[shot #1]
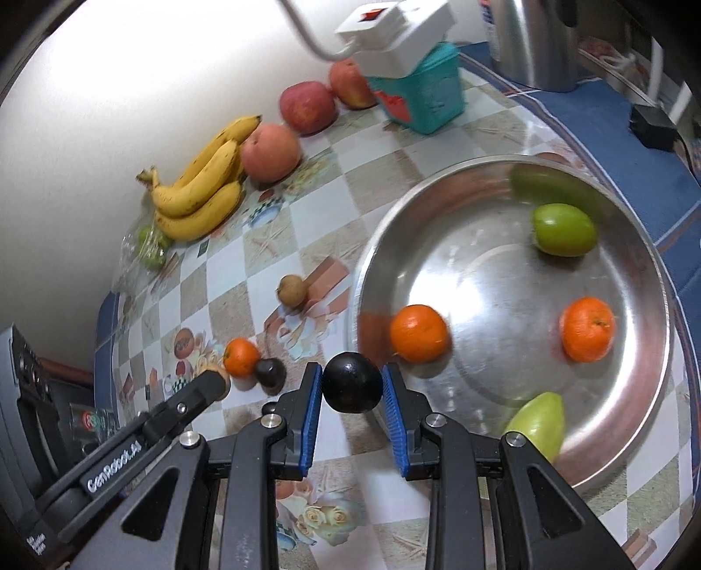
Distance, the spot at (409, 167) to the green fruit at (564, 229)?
approx. 146 mm

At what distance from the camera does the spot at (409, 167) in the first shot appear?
approx. 220 mm

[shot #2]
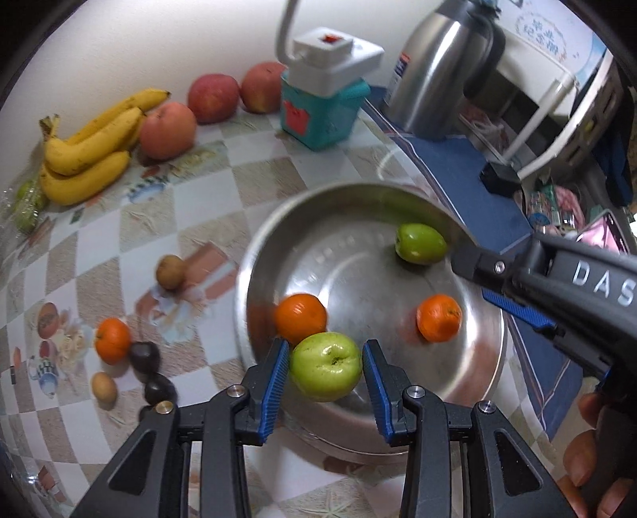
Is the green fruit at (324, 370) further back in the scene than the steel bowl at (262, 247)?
no

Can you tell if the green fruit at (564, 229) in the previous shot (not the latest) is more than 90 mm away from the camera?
yes

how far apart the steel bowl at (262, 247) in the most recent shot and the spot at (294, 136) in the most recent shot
approx. 179 mm

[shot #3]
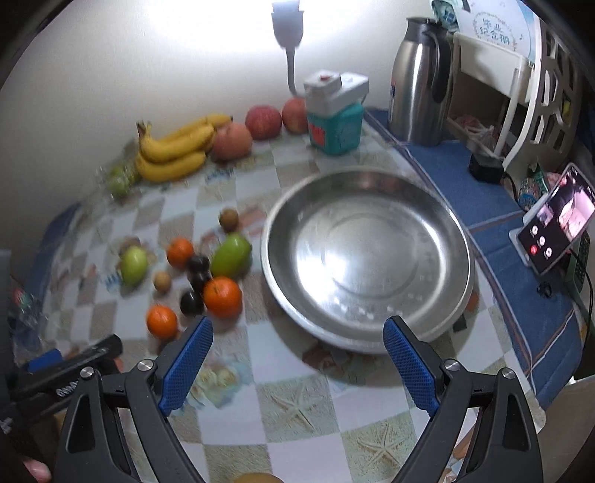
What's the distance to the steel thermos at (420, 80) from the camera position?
approx. 275 mm

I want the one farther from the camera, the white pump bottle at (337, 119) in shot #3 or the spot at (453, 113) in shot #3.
the spot at (453, 113) in shot #3

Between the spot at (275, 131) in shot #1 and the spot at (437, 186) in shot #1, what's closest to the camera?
the spot at (437, 186) in shot #1

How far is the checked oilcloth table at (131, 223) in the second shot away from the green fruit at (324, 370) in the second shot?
approx. 233 mm

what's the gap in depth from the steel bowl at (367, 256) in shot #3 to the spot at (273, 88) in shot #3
approx. 155 mm

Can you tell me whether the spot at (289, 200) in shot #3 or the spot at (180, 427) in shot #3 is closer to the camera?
the spot at (180, 427) in shot #3

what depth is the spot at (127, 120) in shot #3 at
approx. 366 mm

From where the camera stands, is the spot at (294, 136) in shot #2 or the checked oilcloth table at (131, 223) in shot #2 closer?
the checked oilcloth table at (131, 223) in shot #2

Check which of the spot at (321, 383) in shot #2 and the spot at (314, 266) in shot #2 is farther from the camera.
the spot at (314, 266) in shot #2

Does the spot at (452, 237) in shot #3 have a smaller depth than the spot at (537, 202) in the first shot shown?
no

